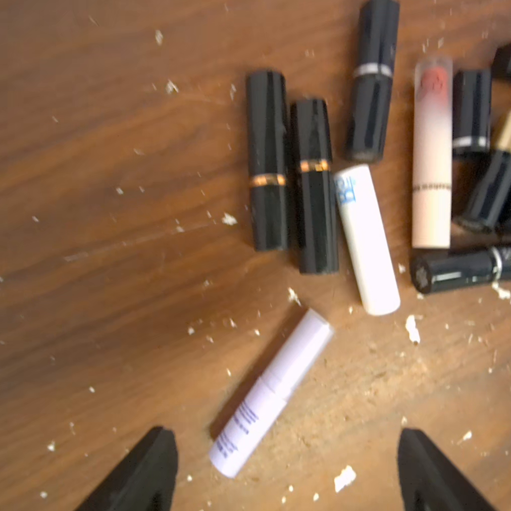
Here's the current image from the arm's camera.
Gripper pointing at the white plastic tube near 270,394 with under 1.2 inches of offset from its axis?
no

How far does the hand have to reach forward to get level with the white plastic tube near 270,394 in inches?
2 inches

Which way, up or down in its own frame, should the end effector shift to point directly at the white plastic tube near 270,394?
down

